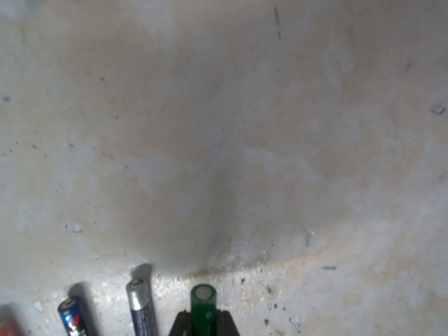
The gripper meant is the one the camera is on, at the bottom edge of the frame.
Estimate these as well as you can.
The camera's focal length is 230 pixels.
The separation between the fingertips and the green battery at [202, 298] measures 2 centimetres.
